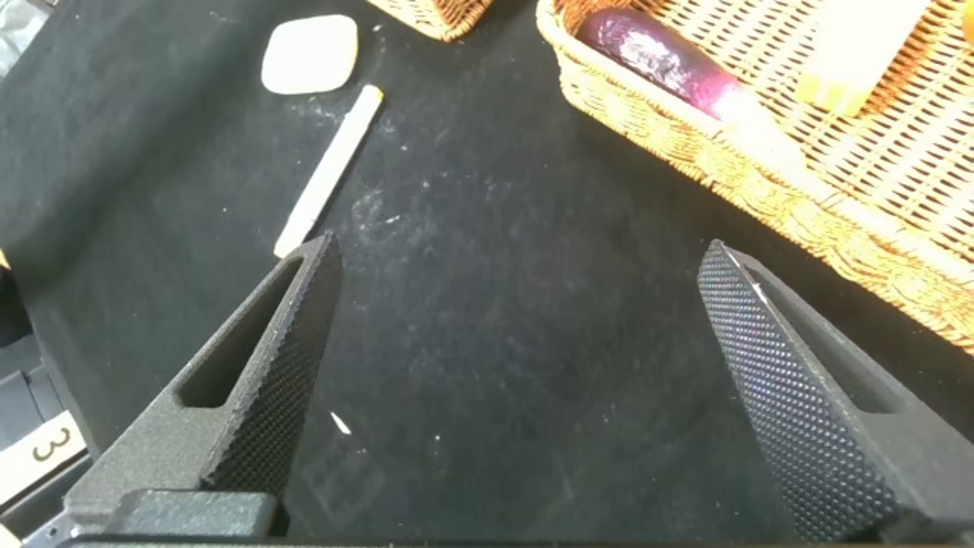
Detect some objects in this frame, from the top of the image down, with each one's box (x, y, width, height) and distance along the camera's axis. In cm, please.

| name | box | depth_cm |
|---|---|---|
| wicker basket | [537, 0, 437, 355] | 25.3 |
| purple eggplant | [578, 8, 169, 112] | 28.1 |
| white rounded square object | [262, 15, 96, 79] | 42.3 |
| white stick | [274, 85, 110, 174] | 39.7 |

